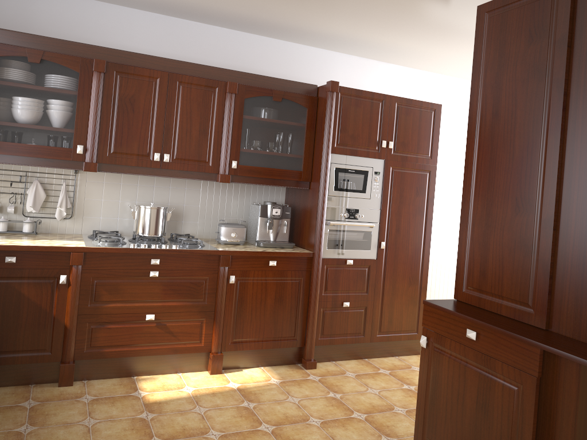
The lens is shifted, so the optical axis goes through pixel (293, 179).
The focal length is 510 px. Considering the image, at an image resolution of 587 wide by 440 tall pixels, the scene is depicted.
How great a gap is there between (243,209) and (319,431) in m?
1.82

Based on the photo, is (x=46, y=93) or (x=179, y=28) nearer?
(x=46, y=93)

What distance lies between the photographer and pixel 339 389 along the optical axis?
10.6ft

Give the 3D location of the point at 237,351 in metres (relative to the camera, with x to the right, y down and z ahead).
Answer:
(-0.38, 1.17, 3.43)

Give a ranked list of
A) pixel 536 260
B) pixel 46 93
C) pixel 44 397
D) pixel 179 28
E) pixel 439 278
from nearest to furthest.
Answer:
pixel 536 260 < pixel 44 397 < pixel 46 93 < pixel 179 28 < pixel 439 278

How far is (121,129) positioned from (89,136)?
7.7 inches

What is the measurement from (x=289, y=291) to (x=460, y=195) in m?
2.24

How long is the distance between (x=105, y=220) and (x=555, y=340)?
2.89m

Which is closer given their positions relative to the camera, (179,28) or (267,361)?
(267,361)

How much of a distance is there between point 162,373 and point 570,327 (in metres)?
2.40

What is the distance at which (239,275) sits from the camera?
340 centimetres

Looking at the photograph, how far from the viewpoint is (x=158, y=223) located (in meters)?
3.36

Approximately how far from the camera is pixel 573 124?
1932 millimetres

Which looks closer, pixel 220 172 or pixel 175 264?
pixel 175 264

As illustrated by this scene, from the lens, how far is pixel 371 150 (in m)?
3.82

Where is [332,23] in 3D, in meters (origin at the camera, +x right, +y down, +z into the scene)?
(0.28, -1.11, 3.59)

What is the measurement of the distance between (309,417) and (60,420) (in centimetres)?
129

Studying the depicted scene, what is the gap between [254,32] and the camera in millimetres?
3966

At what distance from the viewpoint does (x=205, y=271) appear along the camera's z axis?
10.8ft

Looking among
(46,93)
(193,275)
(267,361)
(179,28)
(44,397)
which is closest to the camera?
(44,397)

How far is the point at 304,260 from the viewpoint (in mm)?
3601

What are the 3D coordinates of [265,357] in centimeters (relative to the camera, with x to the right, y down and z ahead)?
(-19, 124, 352)

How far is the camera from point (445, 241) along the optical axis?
4871mm
